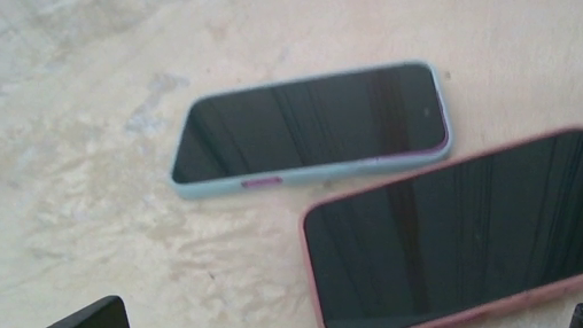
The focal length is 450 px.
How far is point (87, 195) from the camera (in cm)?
25.5
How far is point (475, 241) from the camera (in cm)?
18.8
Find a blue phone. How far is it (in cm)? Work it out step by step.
Position in the image: (313, 126)
Edge pixels: (177, 148), (446, 110)
Apparent size = √((446 - 177)² + (148 - 110)²) = 272 px
Actual size ≈ 15.0 cm
Distance = focal length · actual size / apparent size = 450 · 15.0 / 272 = 24.8 cm
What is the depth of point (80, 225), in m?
0.242
